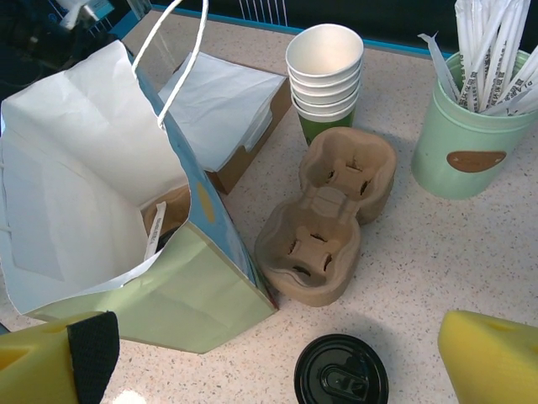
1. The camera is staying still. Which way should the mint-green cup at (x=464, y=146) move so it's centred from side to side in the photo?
left
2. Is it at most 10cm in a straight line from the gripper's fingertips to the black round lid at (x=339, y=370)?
No.
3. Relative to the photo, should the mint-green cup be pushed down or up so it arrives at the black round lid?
down
